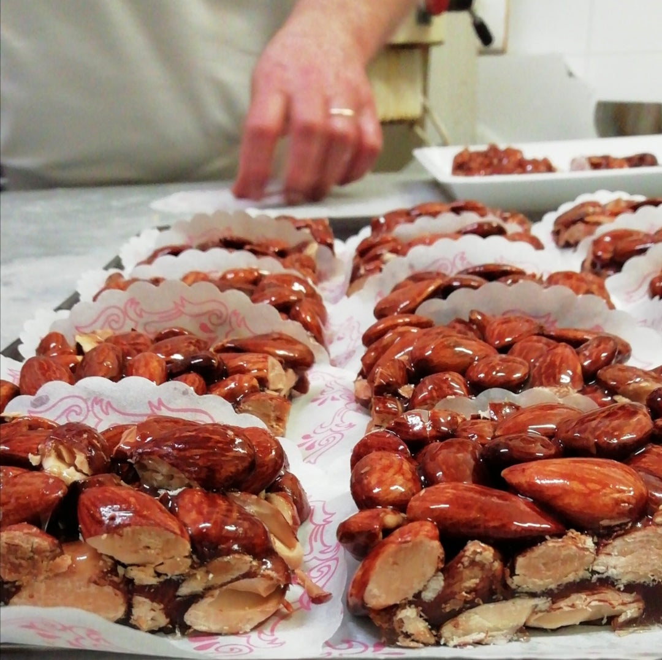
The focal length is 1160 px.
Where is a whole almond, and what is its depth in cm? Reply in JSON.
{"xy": [480, 513], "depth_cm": 18.3}
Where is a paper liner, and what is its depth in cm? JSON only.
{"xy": [451, 262], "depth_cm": 28.7}
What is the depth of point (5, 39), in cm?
42.6
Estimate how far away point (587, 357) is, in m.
0.228
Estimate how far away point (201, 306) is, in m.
0.262
